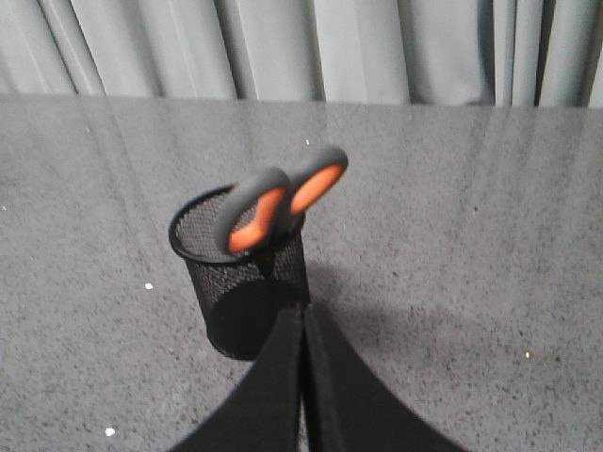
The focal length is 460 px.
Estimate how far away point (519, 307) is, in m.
0.338
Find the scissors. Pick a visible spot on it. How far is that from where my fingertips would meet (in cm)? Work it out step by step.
Where the fingertips would meet: pixel (307, 341), depth ≈ 11.7 cm
Scissors: pixel (284, 195), depth ≈ 21.7 cm
Ahead = object depth − fingertip depth = 21.7 − 11.7 = 10.0 cm
Right of the fingertips ≈ -1.1 cm
Down from the fingertips ≈ -4.2 cm
Total distance = √(ahead² + right² + down²) = √(10.0² + (-1.1)² + (-4.2)²) = 10.9 cm
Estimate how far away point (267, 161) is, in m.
0.572
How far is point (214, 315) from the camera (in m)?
0.304
